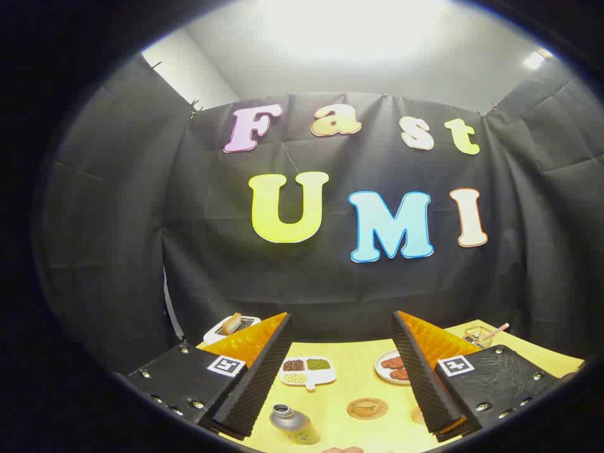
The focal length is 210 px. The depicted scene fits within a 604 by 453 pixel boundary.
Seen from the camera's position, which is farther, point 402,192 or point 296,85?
point 296,85

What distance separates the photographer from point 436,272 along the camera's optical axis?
633 mm

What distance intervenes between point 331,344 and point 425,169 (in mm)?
847

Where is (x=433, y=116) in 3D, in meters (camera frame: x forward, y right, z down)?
(0.703, 0.587, -0.630)

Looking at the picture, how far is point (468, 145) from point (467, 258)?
61.8 centimetres

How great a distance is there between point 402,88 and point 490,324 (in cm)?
175.2

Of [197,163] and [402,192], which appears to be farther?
[197,163]

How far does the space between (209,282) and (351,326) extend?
1.961ft

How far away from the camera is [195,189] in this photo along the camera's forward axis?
825 millimetres

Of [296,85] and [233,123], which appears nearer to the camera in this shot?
[233,123]

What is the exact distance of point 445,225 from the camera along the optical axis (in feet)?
2.12

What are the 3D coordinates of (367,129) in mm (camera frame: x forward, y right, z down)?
(736, 248, -463)

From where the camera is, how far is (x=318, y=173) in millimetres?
742

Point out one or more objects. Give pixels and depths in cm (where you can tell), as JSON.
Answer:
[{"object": "counter", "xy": [351, 384], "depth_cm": 35.4}, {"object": "bottle", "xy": [292, 423]}, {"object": "coaster", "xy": [367, 408]}]

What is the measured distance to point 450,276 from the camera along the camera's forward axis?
62.0 cm

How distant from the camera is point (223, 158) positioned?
2.698ft

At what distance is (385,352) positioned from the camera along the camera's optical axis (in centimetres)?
50.7

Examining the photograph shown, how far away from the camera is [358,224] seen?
2.288 feet
